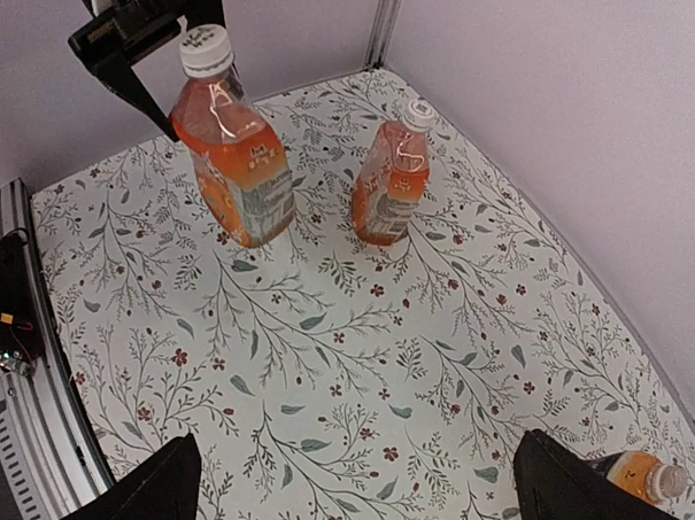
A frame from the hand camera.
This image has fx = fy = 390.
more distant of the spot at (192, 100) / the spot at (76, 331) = spot at (76, 331)
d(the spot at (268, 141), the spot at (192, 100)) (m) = 0.056
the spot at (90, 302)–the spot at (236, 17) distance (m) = 0.472
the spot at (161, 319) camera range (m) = 0.419
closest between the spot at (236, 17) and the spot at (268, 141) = spot at (268, 141)
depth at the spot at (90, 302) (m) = 0.410
